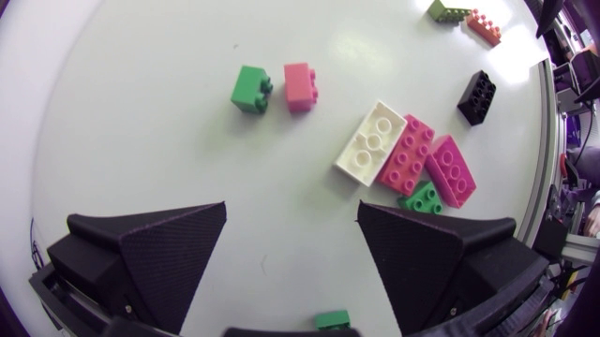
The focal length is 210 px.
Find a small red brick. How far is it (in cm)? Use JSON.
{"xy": [300, 86], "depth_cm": 15.2}
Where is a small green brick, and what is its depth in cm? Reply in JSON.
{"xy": [250, 89], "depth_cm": 15.5}
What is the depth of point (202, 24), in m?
0.198
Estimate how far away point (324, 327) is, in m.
0.147
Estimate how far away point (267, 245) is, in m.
0.174
